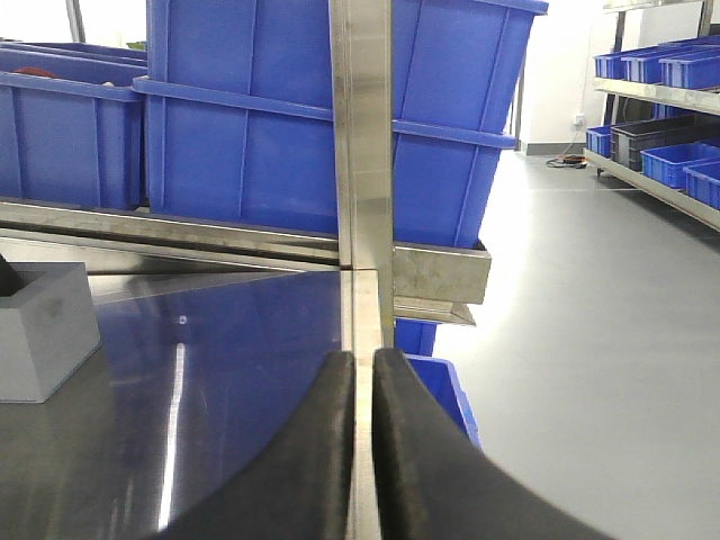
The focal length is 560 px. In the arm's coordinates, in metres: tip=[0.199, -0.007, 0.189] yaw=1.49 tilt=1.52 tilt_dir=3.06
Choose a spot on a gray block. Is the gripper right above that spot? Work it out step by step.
Gray block: pixel (48, 325)
Spot straight below the gripper: below the image
Error right in the image ≈ -0.236 m
Error up in the image ≈ 0.278 m
Image right, in the arm's axes = (cos(yaw), sin(yaw)) = (cos(1.49), sin(1.49)) = (0.081, 0.997)
Image up, in the arm's axes = (-sin(yaw), cos(yaw)) = (-0.997, 0.081)
Move = error right * image right + error up * image up = -0.236 * (0.081, 0.997) + 0.278 * (-0.997, 0.081) = (-0.296, -0.213) m
Target = tip + move = (0.199, -0.007) + (-0.296, -0.213) = (-0.097, -0.220) m
Length of the move = sqrt((-0.296)^2 + (-0.213)^2) = 0.365 m
Lined up (within 0.02 m)? 0.365 >= 0.02, so no
